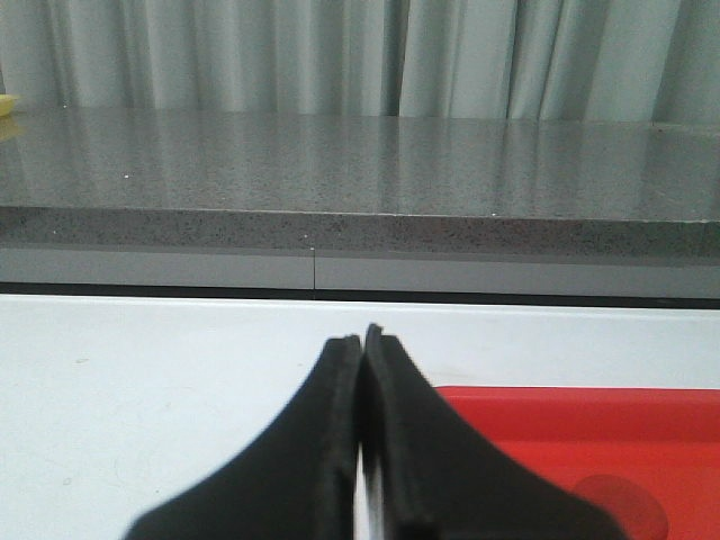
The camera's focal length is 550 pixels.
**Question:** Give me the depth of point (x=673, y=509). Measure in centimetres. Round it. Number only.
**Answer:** 33

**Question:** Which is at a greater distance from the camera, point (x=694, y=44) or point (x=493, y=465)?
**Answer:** point (x=694, y=44)

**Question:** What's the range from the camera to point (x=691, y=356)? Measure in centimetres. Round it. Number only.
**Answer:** 49

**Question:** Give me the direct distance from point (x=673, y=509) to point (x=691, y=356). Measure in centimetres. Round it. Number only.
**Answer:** 20

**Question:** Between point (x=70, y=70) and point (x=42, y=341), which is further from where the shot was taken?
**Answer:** point (x=70, y=70)

